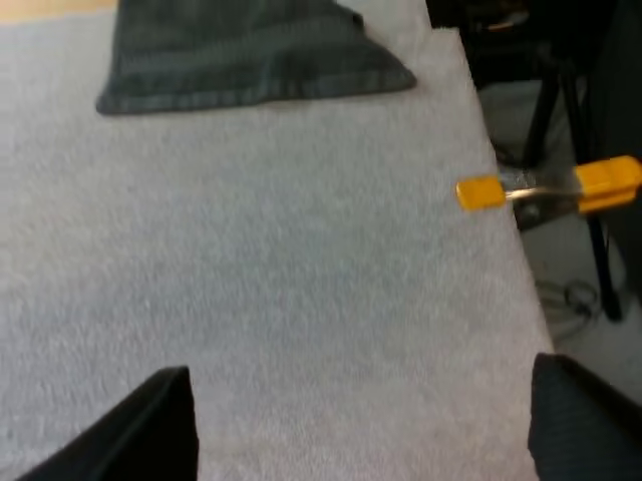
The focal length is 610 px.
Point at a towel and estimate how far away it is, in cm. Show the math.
Pixel: (241, 55)
Edges: (112, 57), (396, 57)
Size in pixels = 396 - 112 = 284 px
Real size ≈ 25.4 cm
Distance = focal length · real size / size in pixels = 610 · 25.4 / 284 = 54.6 cm
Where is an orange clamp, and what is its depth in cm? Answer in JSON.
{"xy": [553, 185], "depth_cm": 47.8}
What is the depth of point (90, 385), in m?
0.409
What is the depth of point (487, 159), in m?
0.485
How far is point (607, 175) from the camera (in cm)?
48.9
